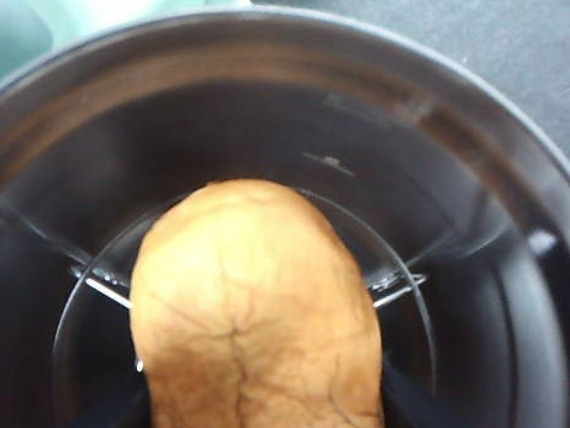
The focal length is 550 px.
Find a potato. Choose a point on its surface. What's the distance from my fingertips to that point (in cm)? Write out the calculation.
Where the fingertips would meet: at (268, 379), depth ≈ 12.3 cm
Potato: at (260, 360), depth ≈ 10.5 cm
Forward = object depth - fingertip depth = 10.5 - 12.3 = -1.8 cm
Right of the fingertips ≈ -0.2 cm
Down from the fingertips ≈ -0.8 cm
Straight-line distance = sqrt(forward^2 + right^2 + down^2) = sqrt((-1.8)^2 + (-0.2)^2 + (-0.8)^2) = 2.0 cm
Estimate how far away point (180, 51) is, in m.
0.110
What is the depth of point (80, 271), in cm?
15.4
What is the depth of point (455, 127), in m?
0.114
